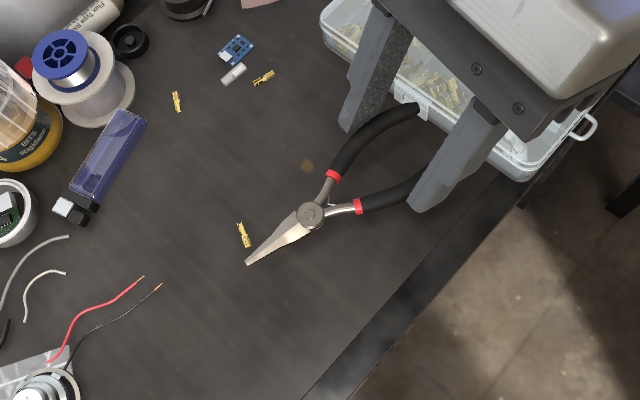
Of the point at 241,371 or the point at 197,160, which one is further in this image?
the point at 197,160

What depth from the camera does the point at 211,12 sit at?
0.40 m

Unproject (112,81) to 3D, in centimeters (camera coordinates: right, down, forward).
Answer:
(-13.8, -7.9, 36.0)

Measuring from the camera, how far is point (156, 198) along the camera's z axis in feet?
1.14

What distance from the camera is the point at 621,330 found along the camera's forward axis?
1.949 feet

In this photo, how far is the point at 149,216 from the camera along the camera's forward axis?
0.34 m

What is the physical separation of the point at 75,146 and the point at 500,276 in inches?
18.71

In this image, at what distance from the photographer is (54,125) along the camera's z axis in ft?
1.20

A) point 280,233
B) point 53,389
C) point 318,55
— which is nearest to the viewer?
point 280,233

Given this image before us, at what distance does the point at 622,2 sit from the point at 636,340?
54.0cm

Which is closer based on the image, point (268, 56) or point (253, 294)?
point (253, 294)

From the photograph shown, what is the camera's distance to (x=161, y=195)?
348mm

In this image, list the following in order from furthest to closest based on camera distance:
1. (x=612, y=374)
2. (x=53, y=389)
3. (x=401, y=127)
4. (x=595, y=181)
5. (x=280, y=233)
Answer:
1. (x=595, y=181)
2. (x=612, y=374)
3. (x=401, y=127)
4. (x=53, y=389)
5. (x=280, y=233)

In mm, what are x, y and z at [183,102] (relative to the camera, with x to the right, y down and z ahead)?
(-94, -67, 371)

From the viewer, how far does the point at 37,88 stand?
1.139 ft

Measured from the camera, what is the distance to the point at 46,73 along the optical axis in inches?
12.95

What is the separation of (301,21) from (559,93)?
9.76 inches

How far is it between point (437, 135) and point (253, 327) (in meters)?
0.16

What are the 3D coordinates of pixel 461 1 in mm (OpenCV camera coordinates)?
(48, -68, 184)

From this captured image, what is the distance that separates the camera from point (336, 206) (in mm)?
278

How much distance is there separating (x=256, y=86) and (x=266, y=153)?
51 millimetres

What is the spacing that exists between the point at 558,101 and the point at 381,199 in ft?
0.38

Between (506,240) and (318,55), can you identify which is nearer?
(318,55)
